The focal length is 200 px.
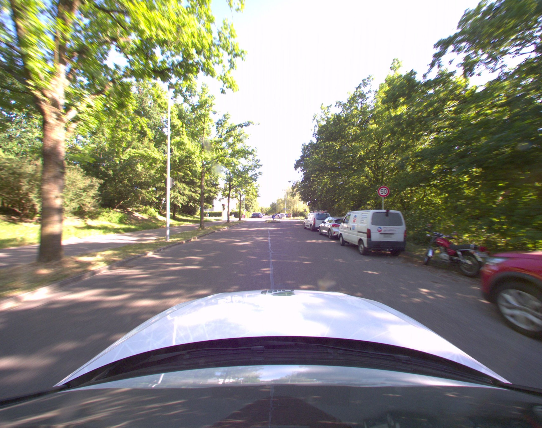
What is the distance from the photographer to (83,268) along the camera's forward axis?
5535 millimetres

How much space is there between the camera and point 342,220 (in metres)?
10.6

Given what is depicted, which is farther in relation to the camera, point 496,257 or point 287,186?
point 287,186

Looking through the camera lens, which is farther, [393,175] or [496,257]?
[393,175]

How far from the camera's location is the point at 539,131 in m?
4.80

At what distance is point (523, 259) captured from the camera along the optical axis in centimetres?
273

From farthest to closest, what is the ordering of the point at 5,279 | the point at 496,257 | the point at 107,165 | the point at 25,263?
the point at 107,165, the point at 25,263, the point at 5,279, the point at 496,257

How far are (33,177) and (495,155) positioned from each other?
20038mm

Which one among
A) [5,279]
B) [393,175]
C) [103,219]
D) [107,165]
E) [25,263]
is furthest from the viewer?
[107,165]

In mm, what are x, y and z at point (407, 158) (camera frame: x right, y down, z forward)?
(4893, -1961, 7459)

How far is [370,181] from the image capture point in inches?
593

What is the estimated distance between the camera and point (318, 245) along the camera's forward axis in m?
10.1

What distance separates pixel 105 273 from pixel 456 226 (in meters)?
11.8

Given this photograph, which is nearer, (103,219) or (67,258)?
(67,258)

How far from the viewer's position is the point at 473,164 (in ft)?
19.2

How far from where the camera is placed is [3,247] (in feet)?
26.8

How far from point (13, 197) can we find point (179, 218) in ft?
76.6

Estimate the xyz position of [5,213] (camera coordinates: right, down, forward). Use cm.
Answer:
(-1673, 3, 1258)

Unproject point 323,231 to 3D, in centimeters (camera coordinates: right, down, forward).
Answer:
(308, 117, 1284)

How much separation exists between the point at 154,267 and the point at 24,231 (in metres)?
10.8

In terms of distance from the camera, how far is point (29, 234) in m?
10.4

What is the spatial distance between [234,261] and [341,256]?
3927 millimetres

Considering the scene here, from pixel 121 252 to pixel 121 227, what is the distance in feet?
33.8
